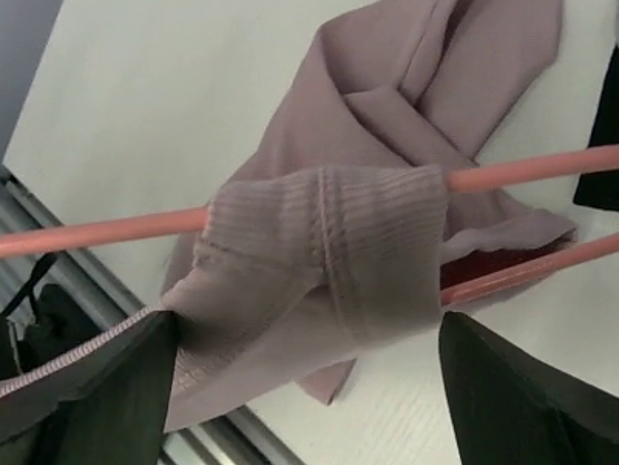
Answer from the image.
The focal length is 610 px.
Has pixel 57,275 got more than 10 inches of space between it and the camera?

Yep

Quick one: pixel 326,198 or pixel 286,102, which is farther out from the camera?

pixel 286,102

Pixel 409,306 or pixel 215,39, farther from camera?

pixel 215,39

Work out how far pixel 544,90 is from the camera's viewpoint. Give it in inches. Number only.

12.8

